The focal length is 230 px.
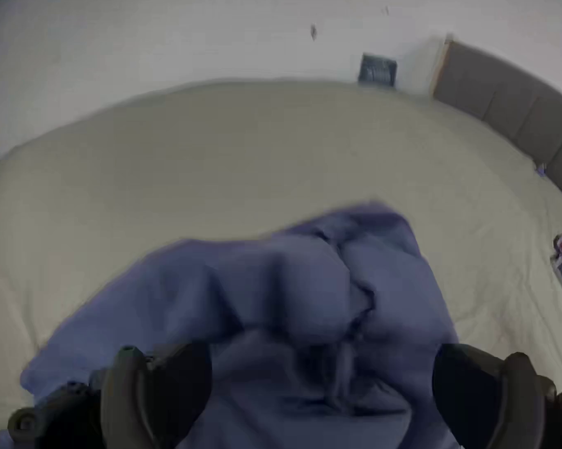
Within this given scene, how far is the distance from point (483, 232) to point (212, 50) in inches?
35.66

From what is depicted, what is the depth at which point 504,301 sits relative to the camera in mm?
163

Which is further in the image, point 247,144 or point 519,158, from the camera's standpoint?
point 519,158

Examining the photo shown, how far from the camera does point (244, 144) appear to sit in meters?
0.340

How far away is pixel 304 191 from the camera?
26.3 centimetres

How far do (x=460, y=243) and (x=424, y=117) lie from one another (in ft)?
1.651

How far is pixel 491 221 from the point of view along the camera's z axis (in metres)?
0.249

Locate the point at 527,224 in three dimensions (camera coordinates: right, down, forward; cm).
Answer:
(43.3, -1.0, 25.2)

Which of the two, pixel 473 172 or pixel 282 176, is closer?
pixel 282 176

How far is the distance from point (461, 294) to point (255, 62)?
88.9cm

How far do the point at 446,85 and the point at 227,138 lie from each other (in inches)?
37.93

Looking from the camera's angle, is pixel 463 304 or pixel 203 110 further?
pixel 203 110

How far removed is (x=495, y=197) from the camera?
0.293 metres

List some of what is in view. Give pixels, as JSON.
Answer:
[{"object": "bunched shirt", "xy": [313, 286]}]

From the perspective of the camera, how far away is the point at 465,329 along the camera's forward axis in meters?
0.149

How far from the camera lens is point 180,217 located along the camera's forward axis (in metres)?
0.230

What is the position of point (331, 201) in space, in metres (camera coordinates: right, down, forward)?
(0.055, -0.025, 0.253)

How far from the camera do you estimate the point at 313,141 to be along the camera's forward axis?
35.4 cm
